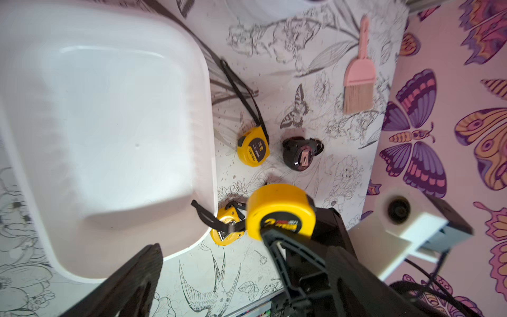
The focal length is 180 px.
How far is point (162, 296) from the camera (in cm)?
29.0
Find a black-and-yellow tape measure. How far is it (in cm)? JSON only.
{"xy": [280, 206], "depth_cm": 13.5}
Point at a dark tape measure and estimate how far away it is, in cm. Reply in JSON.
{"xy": [301, 149], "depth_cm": 32.8}
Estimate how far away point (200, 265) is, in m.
0.315
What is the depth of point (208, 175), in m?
0.230
